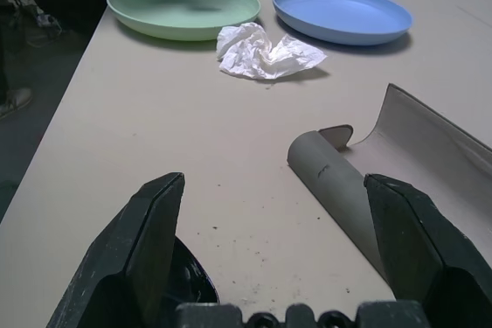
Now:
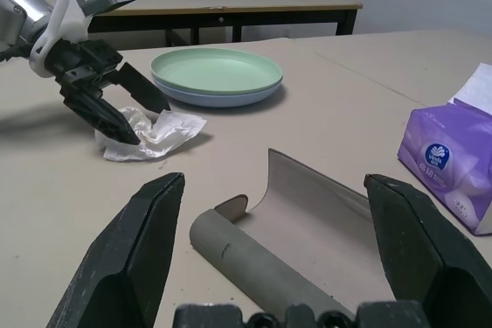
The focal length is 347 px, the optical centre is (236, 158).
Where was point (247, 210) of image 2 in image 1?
[349, 144]
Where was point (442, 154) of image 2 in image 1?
out of view
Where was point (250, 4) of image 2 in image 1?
out of view
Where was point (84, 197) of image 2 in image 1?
[196, 100]
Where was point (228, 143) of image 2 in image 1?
[339, 79]
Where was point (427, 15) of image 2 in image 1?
out of view
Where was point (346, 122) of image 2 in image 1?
[477, 83]
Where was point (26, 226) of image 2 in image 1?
[145, 114]
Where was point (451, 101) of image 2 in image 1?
out of view
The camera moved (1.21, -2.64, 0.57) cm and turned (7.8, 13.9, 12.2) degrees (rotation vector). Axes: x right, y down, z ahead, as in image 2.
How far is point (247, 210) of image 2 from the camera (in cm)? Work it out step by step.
Match in image 1: (349, 144)
Lens distortion: small
Corrected for the turn = (349, 144) rotated by (-7.8, -13.9, -12.2) degrees = (261, 177)
Parallax in y = 177 - 210 = -33 px
Pixels from centre = 177 - 158 = 19 px
Depth = (focal length * move down - pixels from centre * move ahead) / parallax = (347 * (-2.64) - 19 * 0.57) / (-33) = (-916.08 - 10.83) / (-33) = -926.91 / (-33) = 28.1 cm
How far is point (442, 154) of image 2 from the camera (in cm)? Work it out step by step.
Match in image 1: out of view, so can't triangulate
Estimated depth: about 30.2 cm
